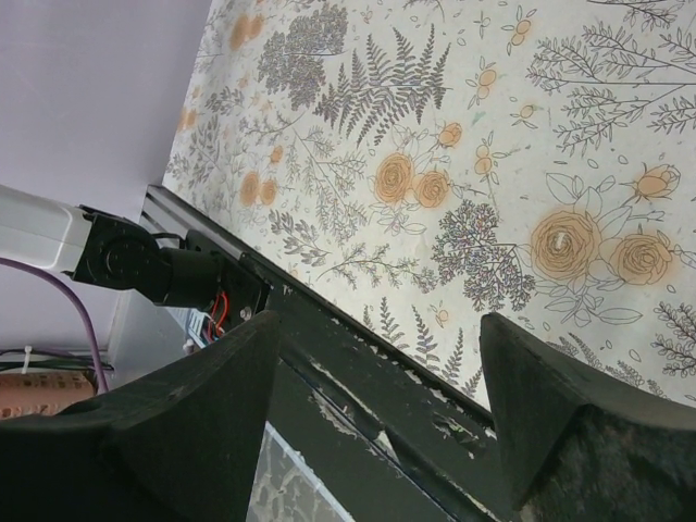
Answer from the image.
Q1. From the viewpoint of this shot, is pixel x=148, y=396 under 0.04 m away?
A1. No.

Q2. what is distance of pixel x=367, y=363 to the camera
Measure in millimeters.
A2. 358 mm.

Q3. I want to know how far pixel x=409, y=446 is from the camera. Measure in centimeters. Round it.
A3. 32 cm.

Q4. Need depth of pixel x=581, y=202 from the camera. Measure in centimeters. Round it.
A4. 25 cm.

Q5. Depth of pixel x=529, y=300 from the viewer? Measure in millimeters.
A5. 268 mm.

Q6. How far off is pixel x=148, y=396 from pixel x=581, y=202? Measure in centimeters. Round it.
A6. 24 cm.

